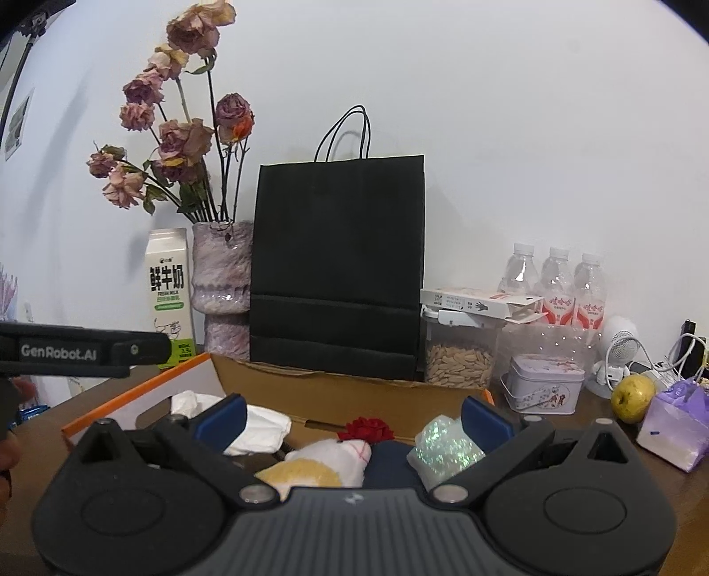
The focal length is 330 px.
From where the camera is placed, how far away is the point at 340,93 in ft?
1.57

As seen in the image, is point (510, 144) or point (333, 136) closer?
point (510, 144)

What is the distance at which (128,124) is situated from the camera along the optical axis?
38.4 centimetres

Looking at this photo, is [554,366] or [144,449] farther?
[554,366]

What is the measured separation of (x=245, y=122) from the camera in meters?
0.32

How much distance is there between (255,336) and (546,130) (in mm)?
585

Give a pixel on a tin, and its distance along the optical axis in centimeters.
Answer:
(543, 383), 37.7 centimeters

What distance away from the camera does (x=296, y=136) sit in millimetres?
515

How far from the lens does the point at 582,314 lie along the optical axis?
0.42 meters

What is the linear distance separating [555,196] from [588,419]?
1.139 feet

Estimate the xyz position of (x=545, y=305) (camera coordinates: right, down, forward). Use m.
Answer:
(0.285, -0.021, 0.438)

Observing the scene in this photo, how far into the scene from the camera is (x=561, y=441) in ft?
0.24

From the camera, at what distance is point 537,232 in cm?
45.8

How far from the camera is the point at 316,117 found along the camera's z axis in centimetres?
50.0

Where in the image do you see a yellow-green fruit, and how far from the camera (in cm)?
[633,397], 30.9 cm

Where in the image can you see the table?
(693, 509)

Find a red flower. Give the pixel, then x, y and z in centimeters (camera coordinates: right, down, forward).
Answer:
(365, 429), at (0.9, 10.5, 30.5)

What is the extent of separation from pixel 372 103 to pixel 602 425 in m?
0.57

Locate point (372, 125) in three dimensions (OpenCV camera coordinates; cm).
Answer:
(2.8, -32.5, 48.4)

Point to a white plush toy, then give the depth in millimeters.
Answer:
(341,458), 202 millimeters

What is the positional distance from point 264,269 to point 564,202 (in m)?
0.49

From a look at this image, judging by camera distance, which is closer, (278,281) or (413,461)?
(413,461)

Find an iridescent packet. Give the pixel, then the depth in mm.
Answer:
[445,448], 196 mm
